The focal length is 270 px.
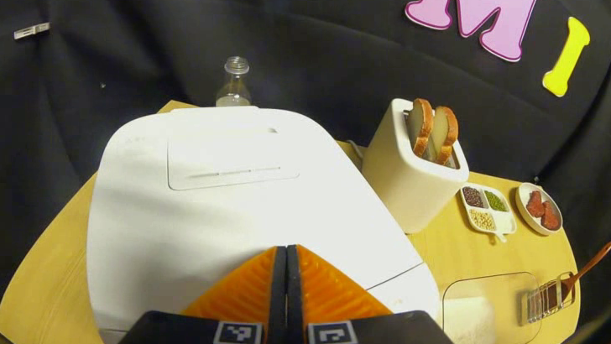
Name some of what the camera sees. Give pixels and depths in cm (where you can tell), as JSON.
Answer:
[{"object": "clear bottle", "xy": [234, 83]}, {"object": "white rice cooker", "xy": [230, 195], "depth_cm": 20.3}, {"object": "toaster", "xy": [414, 175], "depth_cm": 34.4}]

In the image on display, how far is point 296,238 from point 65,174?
83.8 centimetres

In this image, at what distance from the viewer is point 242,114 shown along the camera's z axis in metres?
0.292

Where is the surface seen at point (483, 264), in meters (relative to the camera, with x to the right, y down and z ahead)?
(0.349, 0.221, 0.414)

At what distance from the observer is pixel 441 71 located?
20.98 inches

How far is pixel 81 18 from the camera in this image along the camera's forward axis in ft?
1.233

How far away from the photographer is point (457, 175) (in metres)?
0.330

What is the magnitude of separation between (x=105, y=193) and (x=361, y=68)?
1.786 ft

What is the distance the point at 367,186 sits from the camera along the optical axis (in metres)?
0.238

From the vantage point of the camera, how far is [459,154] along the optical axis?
366 millimetres

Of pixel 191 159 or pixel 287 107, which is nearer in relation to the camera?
pixel 191 159

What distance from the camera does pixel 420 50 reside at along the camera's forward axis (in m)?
0.502

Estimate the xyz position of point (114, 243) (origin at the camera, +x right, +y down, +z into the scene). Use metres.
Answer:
(-0.125, 0.061, 0.142)

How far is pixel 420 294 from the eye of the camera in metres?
0.155

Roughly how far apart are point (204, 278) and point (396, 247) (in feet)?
0.447

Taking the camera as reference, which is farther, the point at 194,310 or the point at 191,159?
the point at 191,159

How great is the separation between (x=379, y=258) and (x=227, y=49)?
533 mm

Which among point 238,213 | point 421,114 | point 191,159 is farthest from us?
point 421,114
